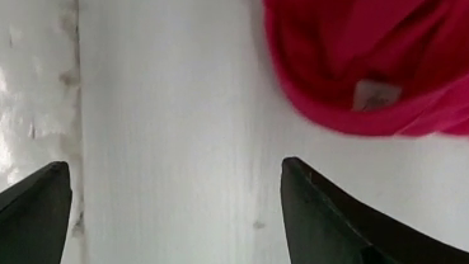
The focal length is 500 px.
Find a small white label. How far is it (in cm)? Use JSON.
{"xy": [373, 95], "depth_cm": 29.5}
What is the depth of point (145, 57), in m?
0.314
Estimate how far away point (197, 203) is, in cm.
33.1
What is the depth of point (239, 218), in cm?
33.6
